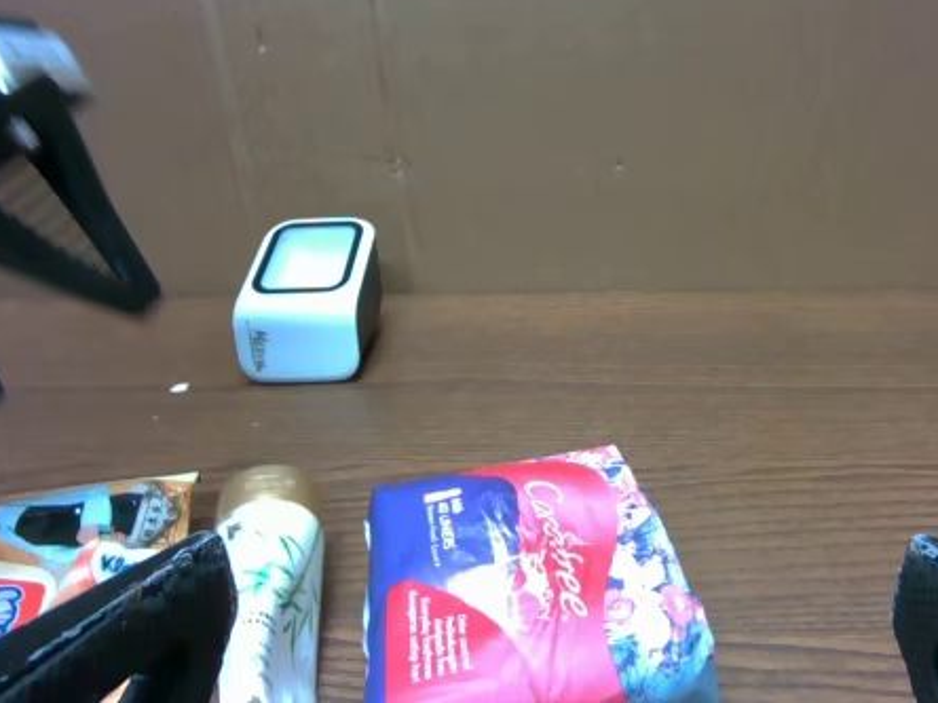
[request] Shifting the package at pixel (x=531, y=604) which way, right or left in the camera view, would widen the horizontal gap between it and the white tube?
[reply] right
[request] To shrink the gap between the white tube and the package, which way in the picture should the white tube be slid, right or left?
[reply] right
